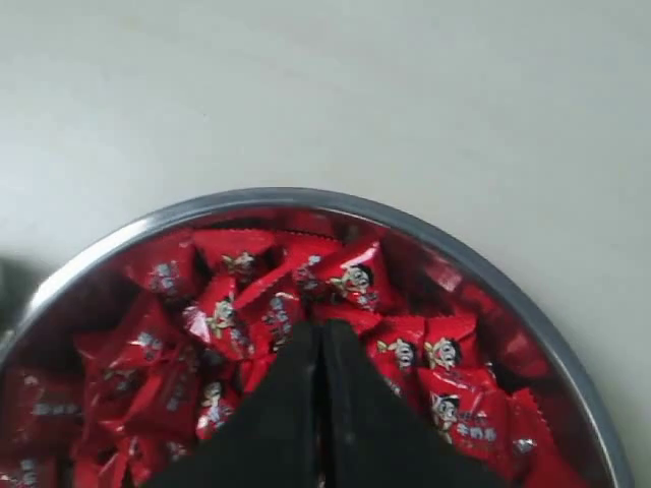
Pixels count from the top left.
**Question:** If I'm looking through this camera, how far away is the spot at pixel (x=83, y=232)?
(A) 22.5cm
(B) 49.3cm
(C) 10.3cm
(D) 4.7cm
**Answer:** (A) 22.5cm

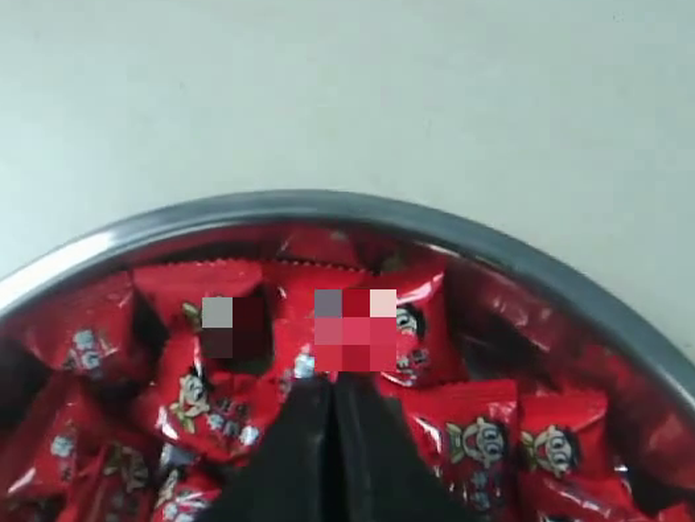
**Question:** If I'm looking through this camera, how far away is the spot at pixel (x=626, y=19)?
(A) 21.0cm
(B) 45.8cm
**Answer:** (A) 21.0cm

